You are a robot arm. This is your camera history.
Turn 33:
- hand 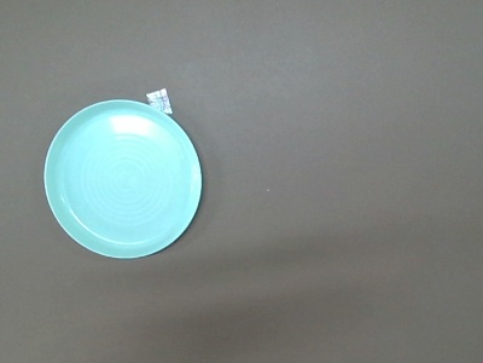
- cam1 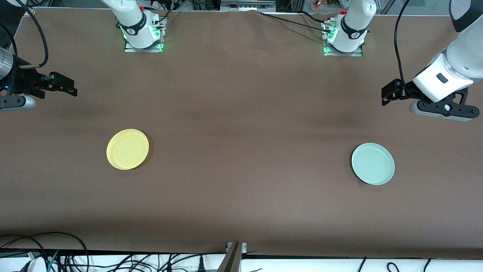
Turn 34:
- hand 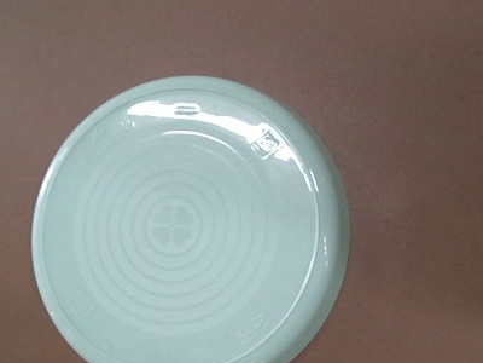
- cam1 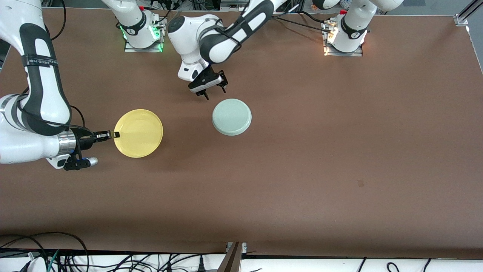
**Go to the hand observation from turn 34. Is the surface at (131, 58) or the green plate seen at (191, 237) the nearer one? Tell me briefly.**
The green plate seen at (191, 237) is closer.

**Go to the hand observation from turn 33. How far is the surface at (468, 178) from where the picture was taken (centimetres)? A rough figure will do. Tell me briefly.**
It's about 57 centimeters away.

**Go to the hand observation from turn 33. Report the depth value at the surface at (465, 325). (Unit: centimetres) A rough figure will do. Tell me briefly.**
Close to 57 centimeters.

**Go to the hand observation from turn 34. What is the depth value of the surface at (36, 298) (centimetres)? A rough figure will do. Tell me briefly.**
I'd estimate 27 centimeters.

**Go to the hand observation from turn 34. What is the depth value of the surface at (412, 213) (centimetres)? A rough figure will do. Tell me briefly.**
Somewhere near 24 centimeters.

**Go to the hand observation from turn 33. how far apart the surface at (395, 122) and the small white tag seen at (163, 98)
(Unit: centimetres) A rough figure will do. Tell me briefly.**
Looks like 28 centimeters.

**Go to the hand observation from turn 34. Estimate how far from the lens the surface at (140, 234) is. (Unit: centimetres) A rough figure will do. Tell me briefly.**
I'd estimate 25 centimeters.

